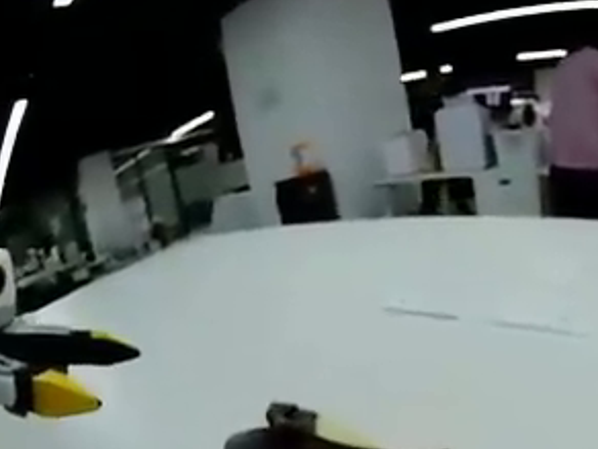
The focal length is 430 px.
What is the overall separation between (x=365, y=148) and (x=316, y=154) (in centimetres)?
41.0

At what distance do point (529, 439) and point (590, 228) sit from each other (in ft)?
2.386

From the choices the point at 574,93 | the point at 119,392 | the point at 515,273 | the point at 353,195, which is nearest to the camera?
the point at 119,392

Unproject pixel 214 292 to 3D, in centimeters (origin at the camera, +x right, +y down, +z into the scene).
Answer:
(-19.2, 14.4, 96.1)

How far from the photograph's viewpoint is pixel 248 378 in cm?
49.8

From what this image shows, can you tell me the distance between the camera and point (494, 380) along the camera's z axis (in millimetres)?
358

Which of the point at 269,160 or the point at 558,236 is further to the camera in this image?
the point at 269,160

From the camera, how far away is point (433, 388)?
1.228 ft

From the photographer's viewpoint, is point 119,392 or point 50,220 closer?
point 119,392

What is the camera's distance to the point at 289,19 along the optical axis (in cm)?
304.6

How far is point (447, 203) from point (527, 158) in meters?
0.900

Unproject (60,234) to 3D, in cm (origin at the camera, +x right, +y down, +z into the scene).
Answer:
(-297.5, -8.0, 487.1)

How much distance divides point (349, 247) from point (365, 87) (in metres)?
2.555

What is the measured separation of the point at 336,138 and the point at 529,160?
1.353m

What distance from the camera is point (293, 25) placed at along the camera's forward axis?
303.2 cm

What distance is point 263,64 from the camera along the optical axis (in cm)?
329.6

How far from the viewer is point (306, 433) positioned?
278mm

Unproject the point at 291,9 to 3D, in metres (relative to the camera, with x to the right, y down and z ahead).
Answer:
(-0.131, -1.641, 3.010)

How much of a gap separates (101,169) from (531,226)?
5377mm

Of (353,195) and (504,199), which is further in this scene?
(353,195)

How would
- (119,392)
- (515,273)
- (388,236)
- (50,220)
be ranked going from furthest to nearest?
(50,220), (388,236), (515,273), (119,392)

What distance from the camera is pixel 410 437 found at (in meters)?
0.312

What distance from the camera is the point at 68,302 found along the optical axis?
1536 mm
